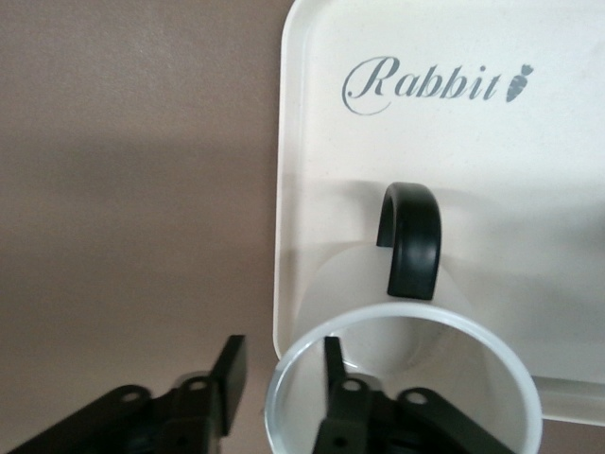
**Question:** Please tell me the depth of the spot at 117,408 as seen from the camera.
[A] 23 centimeters
[B] 10 centimeters
**Answer:** [B] 10 centimeters

**Question:** Check whether the distance from the camera to the spot at 349,172 is below 30 centimeters.
[A] No
[B] Yes
**Answer:** [B] Yes

**Question:** How far off is the spot at 253,278 from whoever took this picture?
[A] 5 centimeters
[B] 10 centimeters
[C] 21 centimeters
**Answer:** [C] 21 centimeters

**Question:** Camera-wise, the spot at 170,56 or the spot at 401,308, which is closer?
[A] the spot at 401,308
[B] the spot at 170,56
**Answer:** [A] the spot at 401,308

**Question:** If I'm looking through this camera, how far away is the spot at 323,261?
[A] 43 centimeters
[B] 20 centimeters
**Answer:** [B] 20 centimeters

**Question:** Estimate the camera's range to the spot at 458,125.
[A] 12 centimeters
[B] 18 centimeters
[C] 8 centimeters
**Answer:** [B] 18 centimeters

**Question:** What's the distance between the spot at 401,308 and the spot at 349,172?
[A] 9 centimeters
[B] 17 centimeters
**Answer:** [A] 9 centimeters

